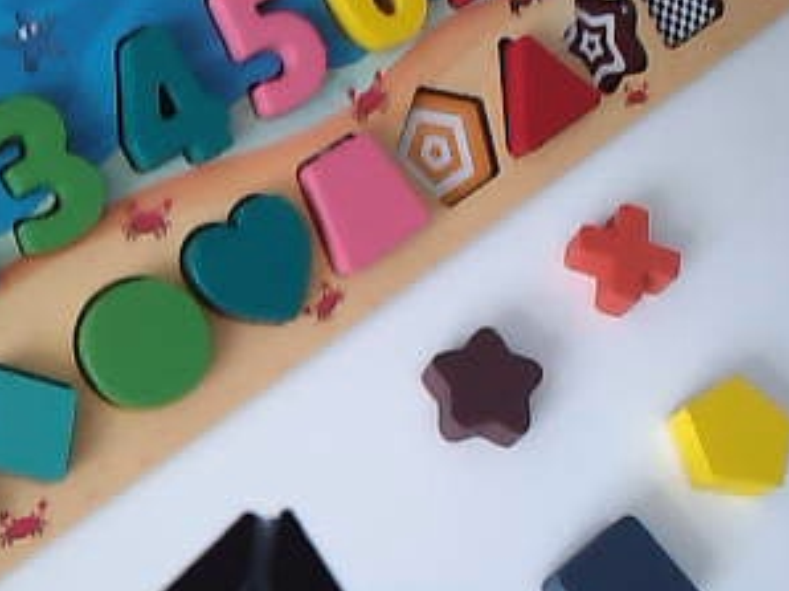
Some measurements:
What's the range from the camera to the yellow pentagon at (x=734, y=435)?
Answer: 363 millimeters or so.
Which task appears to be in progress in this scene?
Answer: Placing shapes into a puzzle board
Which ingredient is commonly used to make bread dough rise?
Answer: Yeast
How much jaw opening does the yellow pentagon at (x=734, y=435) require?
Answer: Close to 38 millimeters.
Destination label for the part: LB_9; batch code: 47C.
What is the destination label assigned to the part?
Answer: The destination label for the part is LB_9.
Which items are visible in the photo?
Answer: Puzzle board, number pieces, assorted shape pieces, black gripper
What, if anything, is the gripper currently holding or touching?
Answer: The gripper does not appear to be holding or touching anything.
